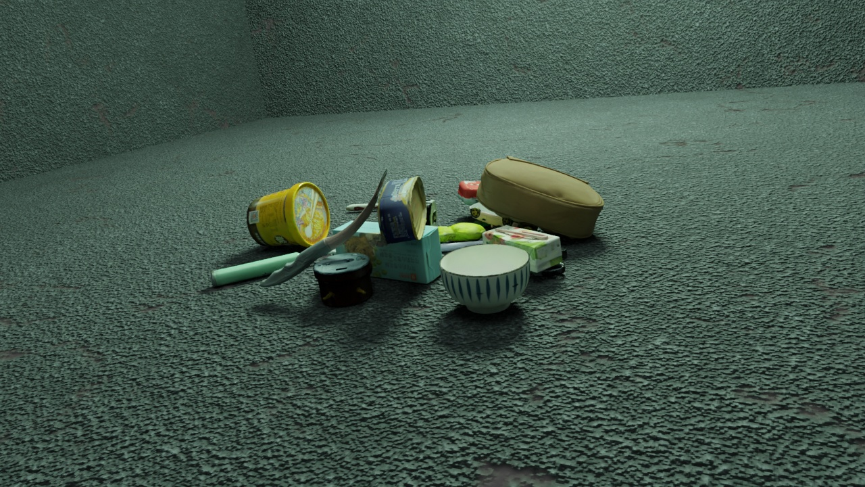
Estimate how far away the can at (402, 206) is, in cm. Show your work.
Opposite edges: (402, 179), (402, 242)
Actual size across the line of sight ≈ 9.0 cm
Size in the image = 242 − 179 = 63 px
Focal length ≈ 620 px
Depth = focal length × actual size / size in the image = 620 × 9.0 / 63 = 88.6 cm
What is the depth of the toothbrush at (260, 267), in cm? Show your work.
Opposite edges: (210, 275), (298, 256)
Actual size across the line of sight ≈ 14.9 cm
Size in the image = √((298 − 210)² + (275 − 256)²) = 90 px
Depth = focal length × actual size / size in the image = 620 × 14.9 / 90 = 102.6 cm
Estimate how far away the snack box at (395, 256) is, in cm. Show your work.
Opposite edges: (336, 248), (442, 256)
Actual size across the line of sight ≈ 16.4 cm
Size in the image = √((442 − 336)² + (256 − 248)²) = 106 px
Depth = focal length × actual size / size in the image = 620 × 16.4 / 106 = 95.9 cm
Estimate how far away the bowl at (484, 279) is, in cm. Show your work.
Opposite edges: (441, 277), (529, 277)
Actual size across the line of sight ≈ 11.4 cm
Size in the image = 529 − 441 = 88 px
Depth = focal length × actual size / size in the image = 620 × 11.4 / 88 = 80.3 cm
